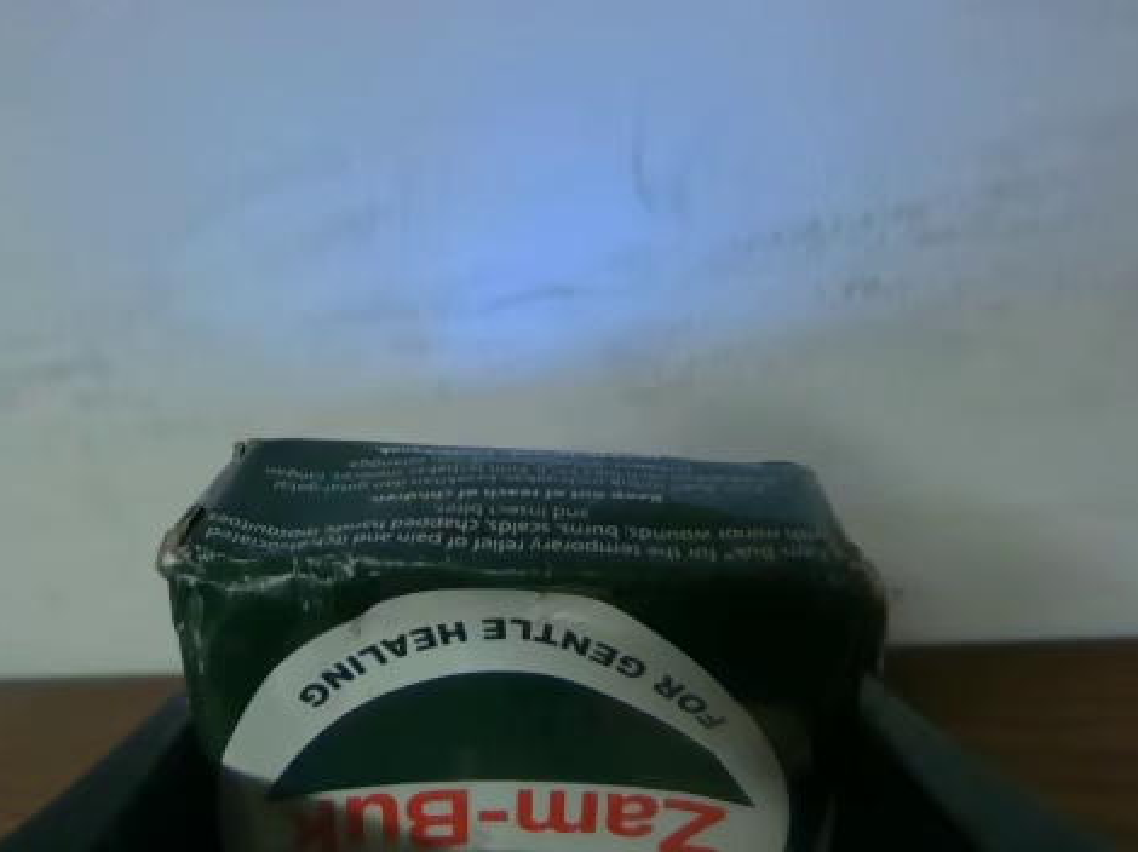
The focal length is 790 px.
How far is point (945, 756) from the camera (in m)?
0.06
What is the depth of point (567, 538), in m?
0.07
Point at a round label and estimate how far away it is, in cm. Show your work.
Position in the image: (487, 724)
Opposite edges: (235, 731), (758, 729)
Apparent size = √((758 - 235)² + (731 - 729)²) = 523 px
Actual size ≈ 4.4 cm
Distance from the camera = focal length × actual size / apparent size = 790 × 4.4 / 523 = 6.6 cm
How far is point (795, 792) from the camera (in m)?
0.07
